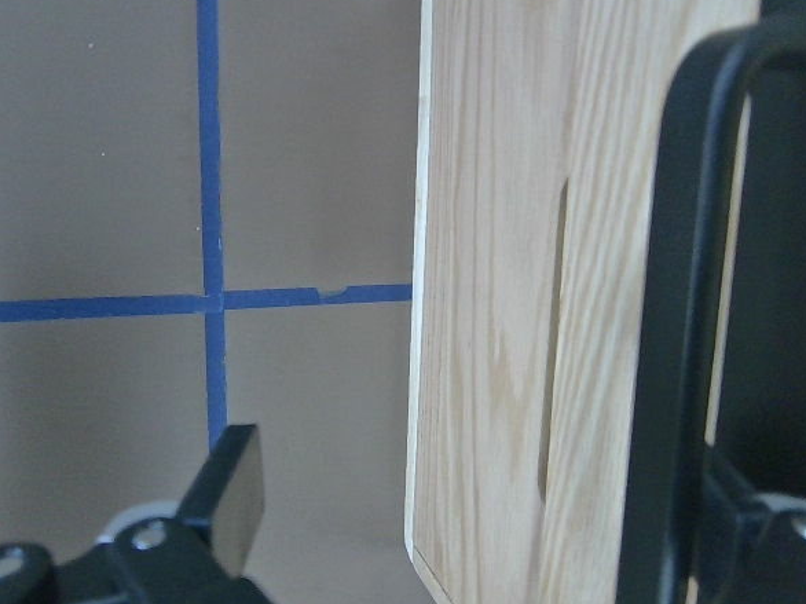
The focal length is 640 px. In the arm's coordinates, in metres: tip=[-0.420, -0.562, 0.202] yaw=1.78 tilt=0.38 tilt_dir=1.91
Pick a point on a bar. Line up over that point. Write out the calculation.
Bar: pixel (677, 343)
Going straight down, the gripper lands at: (298, 302)
Error right in the picture ~ 0.025 m
Error up in the picture ~ 0.032 m, after correcting for the viewing angle (in raw pixels, the point is below the landing spot)
Picture right, in the arm's axes = (cos(yaw), sin(yaw)) = (cos(1.78), sin(1.78)) = (-0.208, 0.978)
Picture up, in the arm's axes = (-sin(yaw), cos(yaw)) = (-0.978, -0.208)
Move = error right * picture right + error up * picture up = 0.025 * (-0.208, 0.978) + 0.032 * (-0.978, -0.208) = (-0.036, 0.018) m
Target = tip + move = (-0.420, -0.562) + (-0.036, 0.018) = (-0.456, -0.544) m
Length of the move = sqrt((-0.036)**2 + 0.018**2) = 0.040 m
Already lined up (within 0.02 m)? 0.040 >= 0.02, so no
